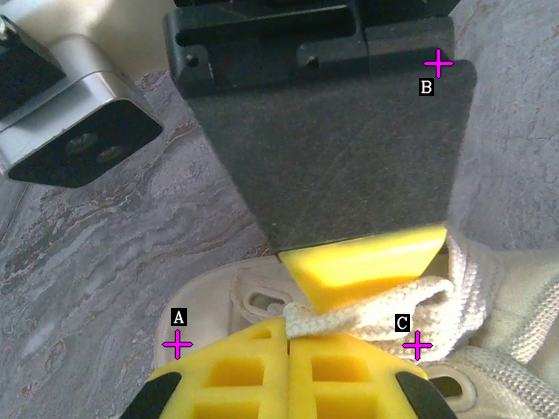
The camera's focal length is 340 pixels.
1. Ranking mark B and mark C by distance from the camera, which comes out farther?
mark C
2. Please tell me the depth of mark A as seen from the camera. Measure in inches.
6.0
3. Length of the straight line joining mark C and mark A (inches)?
4.4
